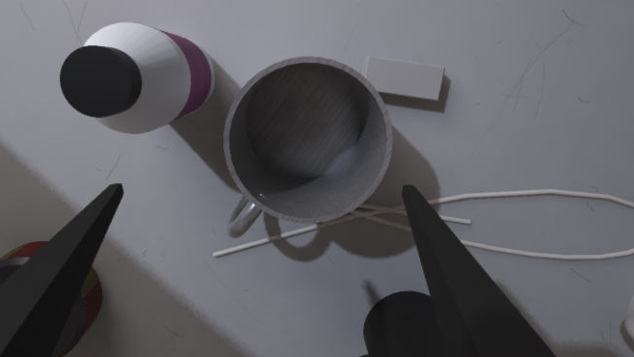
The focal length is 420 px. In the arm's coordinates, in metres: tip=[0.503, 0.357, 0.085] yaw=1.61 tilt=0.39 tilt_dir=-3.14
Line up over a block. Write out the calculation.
Block: at (404, 77)
Going straight down, the gripper lands at: (276, 121)
Offset right in the picture: about 0.088 m
Offset up in the picture: about 0.032 m
Picture right, in the arm's axes = (cos(yaw), sin(yaw)) = (cos(1.61), sin(1.61)) = (-0.039, 0.999)
Picture up, in the arm's axes = (-sin(yaw), cos(yaw)) = (-0.999, -0.039)
Move = offset right * picture right + offset up * picture up = 0.088 * (-0.039, 0.999) + 0.032 * (-0.999, -0.039) = (-0.035, 0.087) m
New position = tip + move = (0.503, 0.357) + (-0.035, 0.087) = (0.468, 0.444) m
Distance to move = sqrt((-0.035)^2 + 0.087^2) = 0.094 m
Already lined up (within 0.02 m)? 0.094 >= 0.02, so no
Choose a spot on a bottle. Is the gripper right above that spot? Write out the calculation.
Bottle: at (137, 77)
Going straight down, the gripper lands at: (276, 121)
Offset right in the picture: about -0.057 m
Offset up in the picture: about 0.034 m
Picture right, in the arm's axes = (cos(yaw), sin(yaw)) = (cos(1.61), sin(1.61)) = (-0.039, 0.999)
Picture up, in the arm's axes = (-sin(yaw), cos(yaw)) = (-0.999, -0.039)
Move = offset right * picture right + offset up * picture up = -0.057 * (-0.039, 0.999) + 0.034 * (-0.999, -0.039) = (-0.032, -0.058) m
New position = tip + move = (0.503, 0.357) + (-0.032, -0.058) = (0.471, 0.299) m
Distance to move = sqrt((-0.032)^2 + (-0.058)^2) = 0.066 m
Lined up (within 0.02 m)? 0.066 >= 0.02, so no
